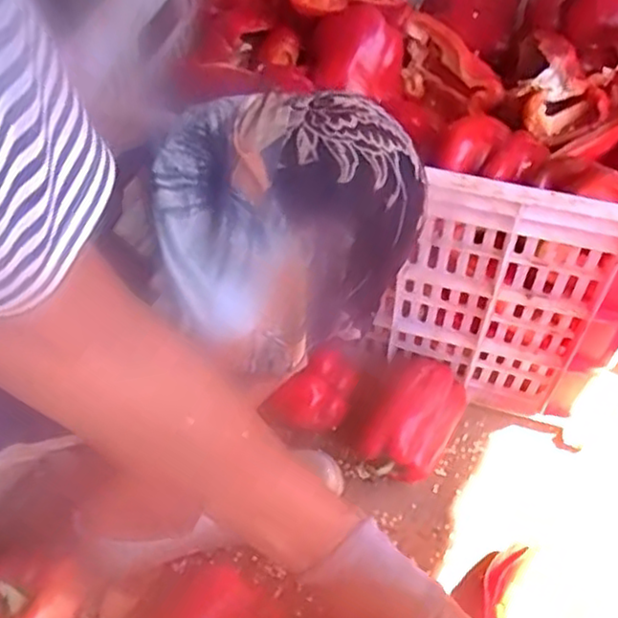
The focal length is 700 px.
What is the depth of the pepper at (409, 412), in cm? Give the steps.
Edge pixels: (440, 362), (383, 472)
Actual size ~ 12.2 cm
Apparent size = sqrt((440 - 383)**2 + (472 - 362)**2) = 124 px
Distance = focal length * actual size / apparent size = 700 * 12.2 / 124 = 68.9 cm
